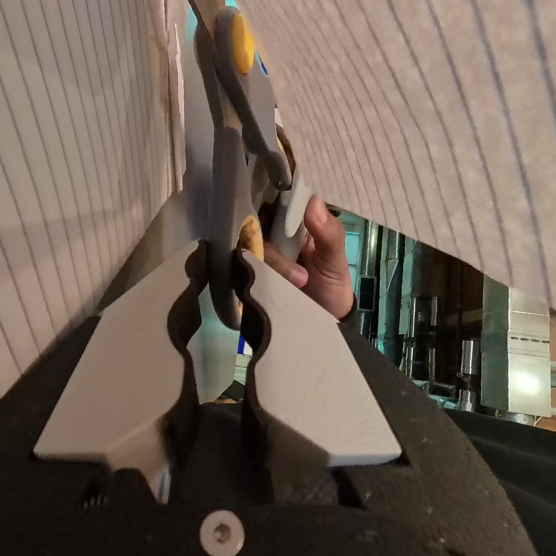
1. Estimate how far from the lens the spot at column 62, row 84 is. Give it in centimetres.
The distance from the camera to the spot at column 62, row 84 is 7.6 cm.
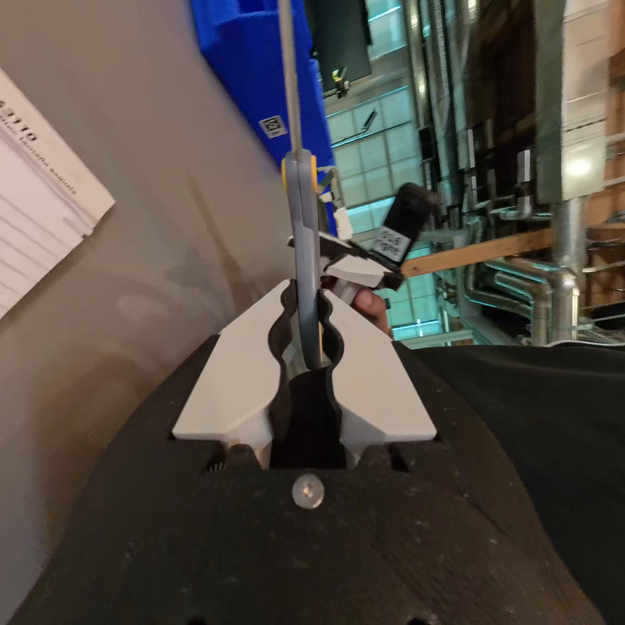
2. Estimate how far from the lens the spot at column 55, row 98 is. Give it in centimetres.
The distance from the camera to the spot at column 55, row 98 is 11.9 cm.
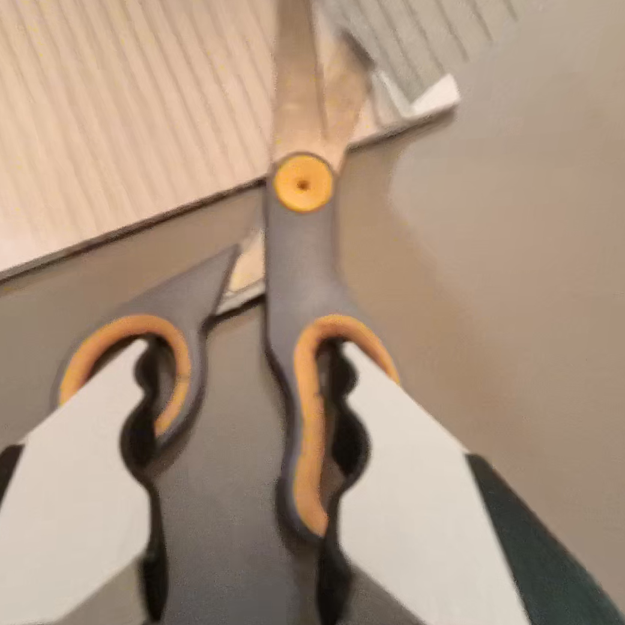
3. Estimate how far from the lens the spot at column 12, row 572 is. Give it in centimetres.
The distance from the camera to the spot at column 12, row 572 is 5.8 cm.
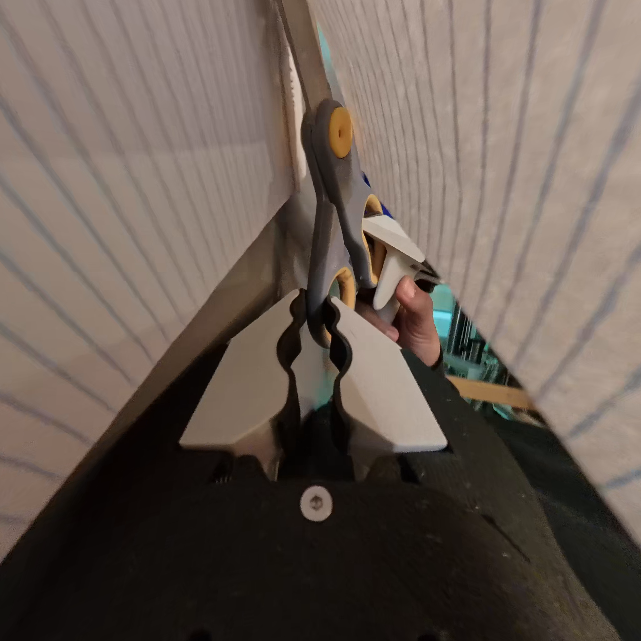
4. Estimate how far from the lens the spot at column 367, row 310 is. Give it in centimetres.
The distance from the camera to the spot at column 367, row 310 is 24.3 cm.
